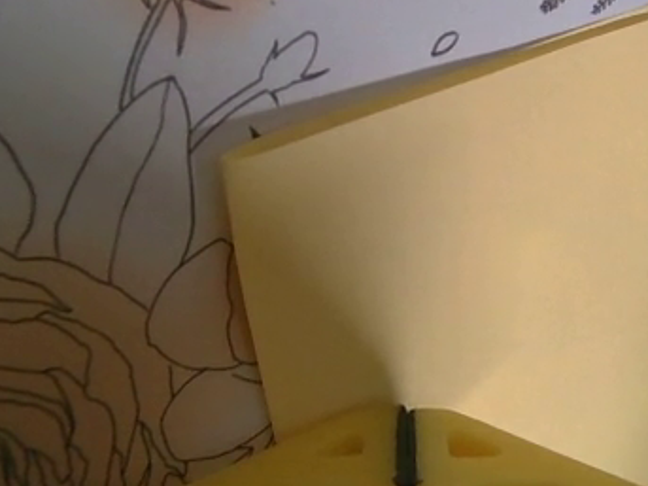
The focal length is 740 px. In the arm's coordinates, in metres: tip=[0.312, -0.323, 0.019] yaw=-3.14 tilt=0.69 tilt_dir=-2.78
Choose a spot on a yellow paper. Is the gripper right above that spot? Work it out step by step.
Yellow paper: at (501, 243)
Spot straight below the gripper: (394, 434)
Gap right in the image ≈ 0.017 m
Gap up in the image ≈ 0.023 m
Image right, in the arm's axes = (cos(yaw), sin(yaw)) = (cos(-3.14), sin(-3.14)) = (-1.000, -0.002)
Image up, in the arm's axes = (-sin(yaw), cos(yaw)) = (0.002, -1.000)
Move = gap right × image right + gap up × image up = 0.017 × (-1.000, -0.002) + 0.023 × (0.002, -1.000) = (-0.017, -0.023) m
Goal = tip + move = (0.312, -0.323) + (-0.017, -0.023) = (0.295, -0.346) m
Distance to move = √((-0.017)² + (-0.023)²) = 0.029 m
Lined up (within 0.02 m)? 0.029 ≥ 0.02, so no
